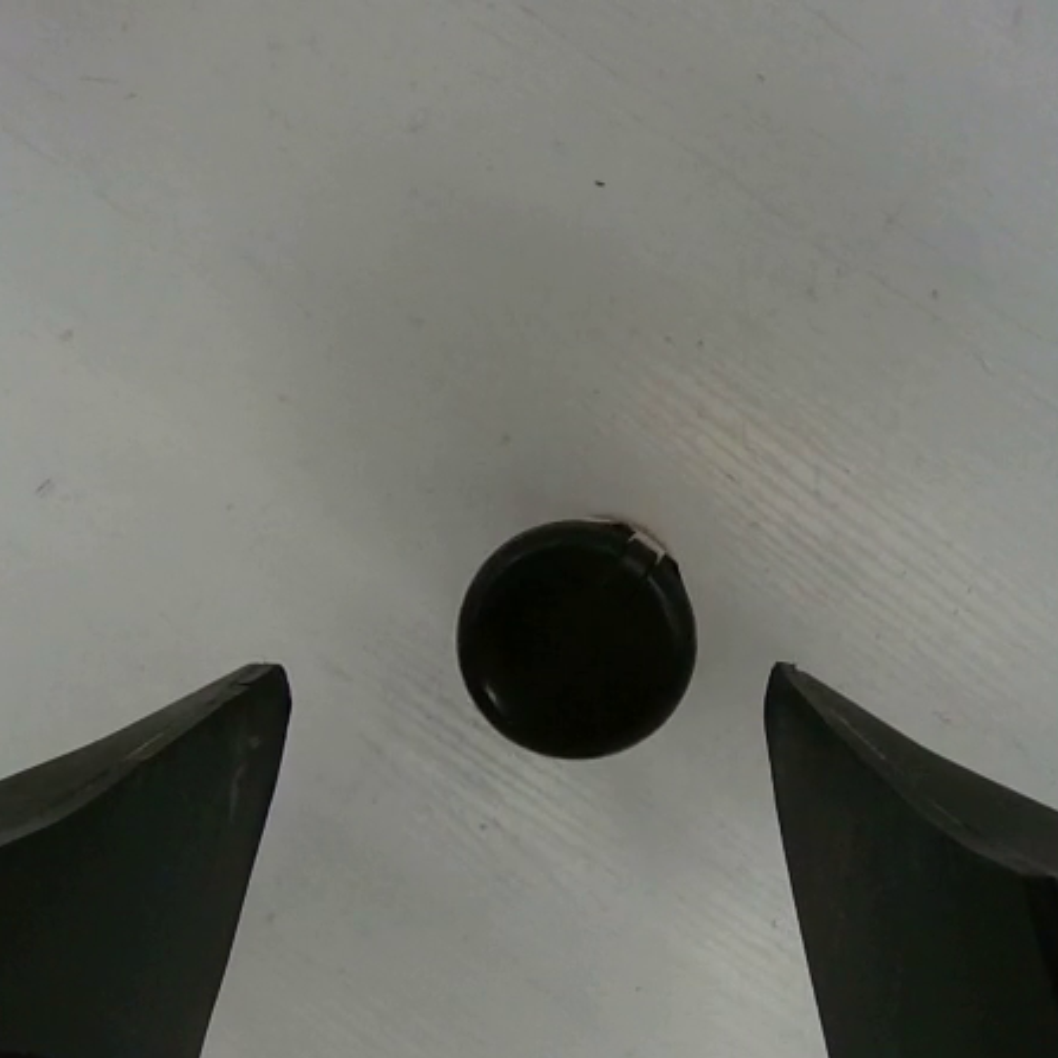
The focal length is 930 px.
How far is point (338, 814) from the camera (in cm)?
27.2
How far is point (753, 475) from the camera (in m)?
0.251
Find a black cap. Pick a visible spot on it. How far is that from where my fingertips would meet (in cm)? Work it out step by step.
Where the fingertips would meet: at (523, 687), depth: about 14.9 cm
Black cap: at (580, 636), depth: about 15.7 cm
Ahead = object depth - fingertip depth = 15.7 - 14.9 = 0.8 cm
Right of the fingertips: about 0.9 cm
Down from the fingertips: about -0.8 cm
Straight-line distance = sqrt(ahead^2 + right^2 + down^2) = sqrt(0.8^2 + 0.9^2 + (-0.8)^2) = 1.4 cm
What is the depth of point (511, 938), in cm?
27.0
